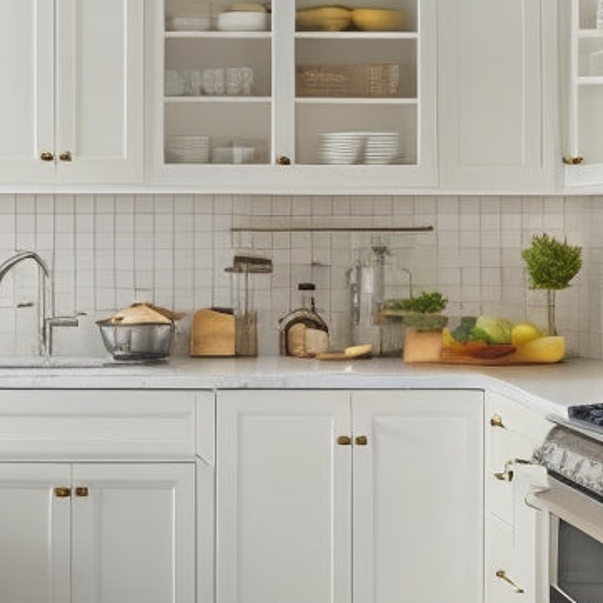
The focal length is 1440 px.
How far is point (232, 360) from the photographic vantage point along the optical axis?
15.3 feet

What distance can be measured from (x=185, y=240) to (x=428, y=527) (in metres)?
1.31

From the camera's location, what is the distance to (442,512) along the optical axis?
427cm

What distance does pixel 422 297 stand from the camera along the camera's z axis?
4563 millimetres

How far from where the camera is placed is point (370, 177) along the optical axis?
4.51 meters

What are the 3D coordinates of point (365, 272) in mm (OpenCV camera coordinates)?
(213, -98, 4819)

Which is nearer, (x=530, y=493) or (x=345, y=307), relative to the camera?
(x=530, y=493)

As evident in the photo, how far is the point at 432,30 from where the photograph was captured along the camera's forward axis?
451cm

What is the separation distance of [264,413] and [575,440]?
3.82ft

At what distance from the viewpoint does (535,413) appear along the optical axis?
3.82 meters

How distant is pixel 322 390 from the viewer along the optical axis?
424 centimetres

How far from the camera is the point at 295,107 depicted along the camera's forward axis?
4.53m

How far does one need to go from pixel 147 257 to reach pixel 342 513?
1.17 meters

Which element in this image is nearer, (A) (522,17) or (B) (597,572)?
(B) (597,572)

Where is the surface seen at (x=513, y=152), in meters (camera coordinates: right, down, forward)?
(0.67, -0.47, 4.54)

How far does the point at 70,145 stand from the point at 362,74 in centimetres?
94

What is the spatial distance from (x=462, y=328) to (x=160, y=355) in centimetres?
95

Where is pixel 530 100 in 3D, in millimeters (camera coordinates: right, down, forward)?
(719, -631, 4538)

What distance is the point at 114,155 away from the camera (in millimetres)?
4434

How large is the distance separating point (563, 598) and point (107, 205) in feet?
7.04
